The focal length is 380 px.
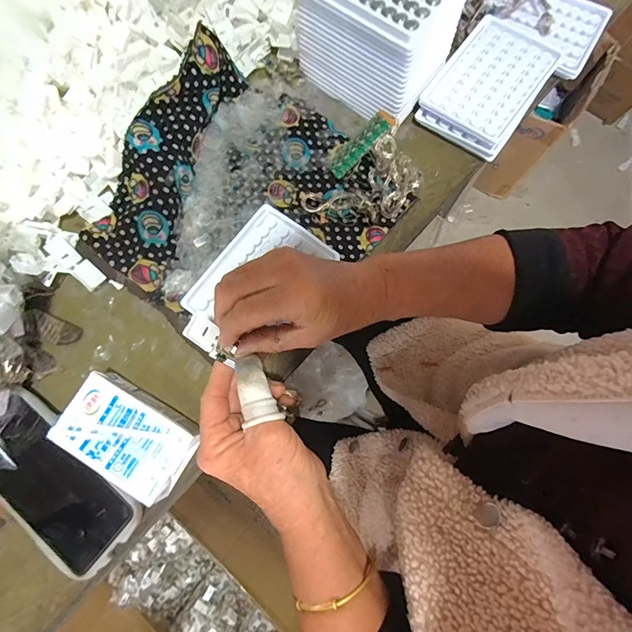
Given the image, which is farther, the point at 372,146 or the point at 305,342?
the point at 372,146

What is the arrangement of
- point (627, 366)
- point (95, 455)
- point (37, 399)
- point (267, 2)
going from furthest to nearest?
point (267, 2) > point (37, 399) > point (95, 455) > point (627, 366)

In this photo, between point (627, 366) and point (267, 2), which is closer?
point (627, 366)

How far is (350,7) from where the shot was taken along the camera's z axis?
33.2 cm

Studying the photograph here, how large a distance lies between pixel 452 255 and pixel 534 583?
0.215m

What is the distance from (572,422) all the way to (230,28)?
0.493 metres

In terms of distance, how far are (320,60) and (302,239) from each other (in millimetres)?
196

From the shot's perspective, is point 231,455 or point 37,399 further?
point 37,399

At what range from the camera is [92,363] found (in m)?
0.369

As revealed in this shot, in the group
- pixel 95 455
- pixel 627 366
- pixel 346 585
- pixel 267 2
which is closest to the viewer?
pixel 627 366

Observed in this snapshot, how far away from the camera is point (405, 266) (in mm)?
297

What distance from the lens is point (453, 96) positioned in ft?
1.303

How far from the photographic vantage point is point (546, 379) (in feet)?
0.745

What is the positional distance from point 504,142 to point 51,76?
46.3 cm

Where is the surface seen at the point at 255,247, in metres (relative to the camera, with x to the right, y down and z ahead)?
(-0.059, -0.067, 0.371)

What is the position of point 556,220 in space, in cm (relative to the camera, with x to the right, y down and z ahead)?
(72.8, -28.9, 115.3)

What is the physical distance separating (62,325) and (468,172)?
44.2 centimetres

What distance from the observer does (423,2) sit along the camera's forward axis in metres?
0.327

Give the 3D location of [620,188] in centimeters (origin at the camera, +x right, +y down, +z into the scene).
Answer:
(90.7, -37.9, 113.4)

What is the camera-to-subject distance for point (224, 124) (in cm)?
40.8

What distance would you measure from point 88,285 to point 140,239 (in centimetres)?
6.9

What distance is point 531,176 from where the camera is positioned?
1148mm

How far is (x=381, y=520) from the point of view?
0.399 m
